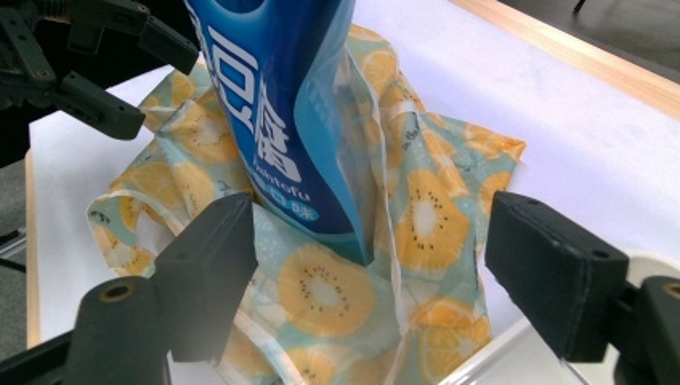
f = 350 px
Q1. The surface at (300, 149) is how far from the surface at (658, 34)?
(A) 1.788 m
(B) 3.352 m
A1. A

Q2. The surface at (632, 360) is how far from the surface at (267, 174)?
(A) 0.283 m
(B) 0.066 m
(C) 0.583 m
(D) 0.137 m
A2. D

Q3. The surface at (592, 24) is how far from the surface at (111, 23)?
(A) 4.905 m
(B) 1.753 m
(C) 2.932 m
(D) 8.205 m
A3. B

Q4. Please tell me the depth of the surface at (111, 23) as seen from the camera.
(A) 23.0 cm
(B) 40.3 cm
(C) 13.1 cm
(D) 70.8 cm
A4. A

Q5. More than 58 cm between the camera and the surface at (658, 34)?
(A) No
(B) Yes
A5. B

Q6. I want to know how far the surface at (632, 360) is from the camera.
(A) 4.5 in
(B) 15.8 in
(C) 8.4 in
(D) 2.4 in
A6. D

